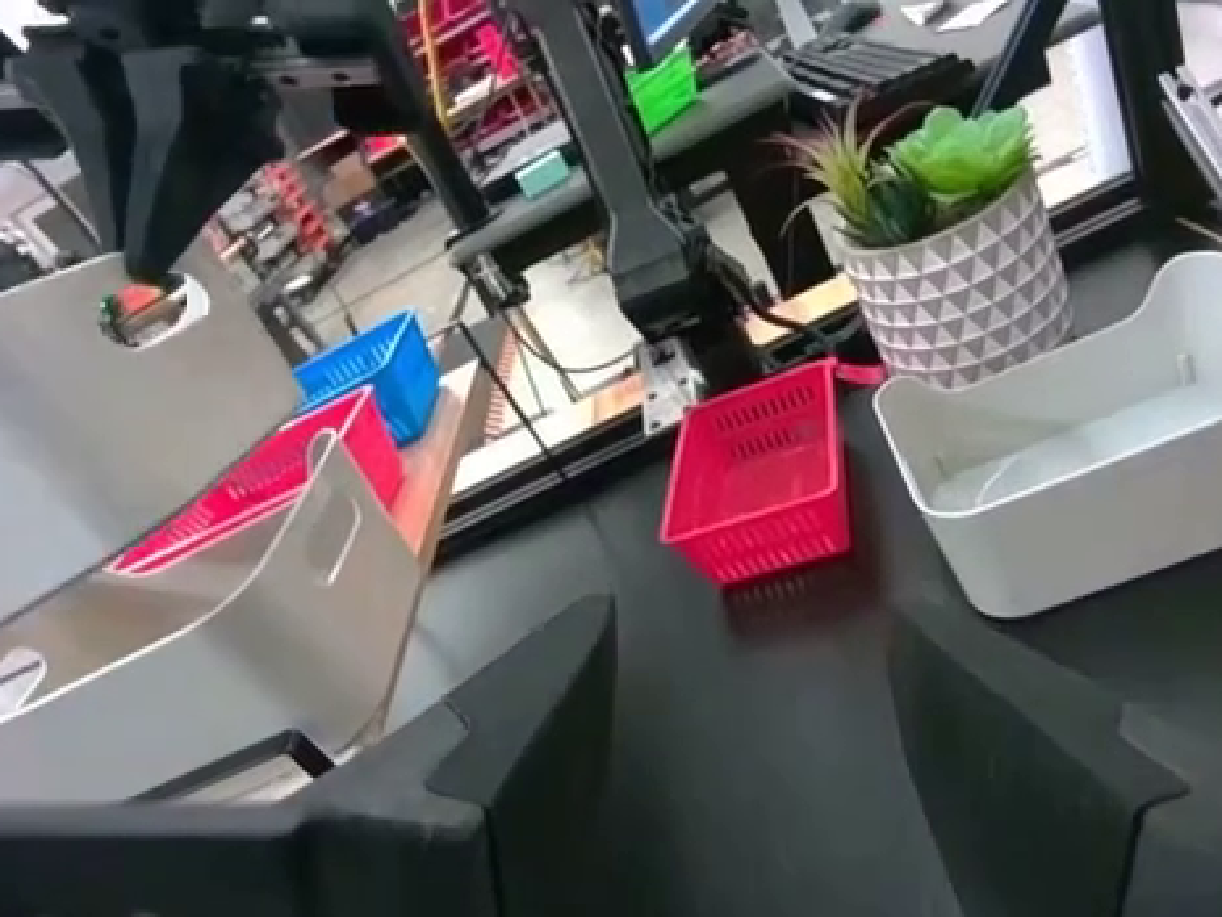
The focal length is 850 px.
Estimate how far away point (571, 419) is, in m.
0.805
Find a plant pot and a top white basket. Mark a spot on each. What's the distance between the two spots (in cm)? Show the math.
Plant pot: pixel (960, 290), depth: about 51.8 cm
Top white basket: pixel (30, 437), depth: about 25.0 cm
Difference across the image: about 37.9 cm
Depth difference = 51.8 - 25.0 = 26.8 cm
Distance = sqrt(difference across the image^2 + depth difference^2) = sqrt(37.9^2 + 26.8^2) = 46.4 cm
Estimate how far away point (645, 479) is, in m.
0.693
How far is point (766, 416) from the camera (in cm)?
61.8
